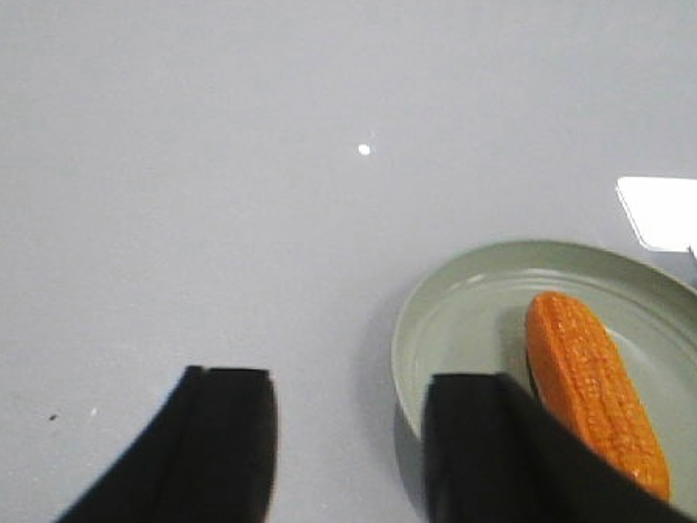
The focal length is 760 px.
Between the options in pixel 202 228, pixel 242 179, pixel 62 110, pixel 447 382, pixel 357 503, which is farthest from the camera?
pixel 62 110

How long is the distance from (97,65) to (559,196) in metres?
0.369

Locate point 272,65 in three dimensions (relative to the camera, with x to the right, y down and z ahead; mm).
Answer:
(-62, -161, 623)

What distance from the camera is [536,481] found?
0.297ft

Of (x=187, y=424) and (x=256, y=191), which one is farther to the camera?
(x=256, y=191)

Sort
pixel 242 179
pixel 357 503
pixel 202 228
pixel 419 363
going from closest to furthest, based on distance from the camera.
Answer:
pixel 357 503, pixel 419 363, pixel 202 228, pixel 242 179

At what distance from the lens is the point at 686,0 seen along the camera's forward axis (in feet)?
2.567

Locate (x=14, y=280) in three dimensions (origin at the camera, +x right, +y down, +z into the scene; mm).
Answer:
(-189, 10, 437)

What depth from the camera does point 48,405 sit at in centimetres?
38.0

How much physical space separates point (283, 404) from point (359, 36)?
0.393m

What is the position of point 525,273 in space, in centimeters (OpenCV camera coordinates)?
(10.5, 0.7, 45.3)

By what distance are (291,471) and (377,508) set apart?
0.146ft

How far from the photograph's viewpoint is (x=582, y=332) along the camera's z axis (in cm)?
38.4

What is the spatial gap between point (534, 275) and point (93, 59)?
0.388 m

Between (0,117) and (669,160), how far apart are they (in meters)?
0.491

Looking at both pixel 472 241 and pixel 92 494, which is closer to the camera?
pixel 92 494

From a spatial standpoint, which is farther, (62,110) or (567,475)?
(62,110)

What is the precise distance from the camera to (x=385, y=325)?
17.15 inches

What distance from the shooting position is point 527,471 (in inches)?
3.68

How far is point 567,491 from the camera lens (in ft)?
0.272

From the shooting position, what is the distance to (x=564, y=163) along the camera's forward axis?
56.1 cm

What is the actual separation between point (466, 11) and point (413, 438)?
47.9 centimetres

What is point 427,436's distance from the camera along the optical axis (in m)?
0.106
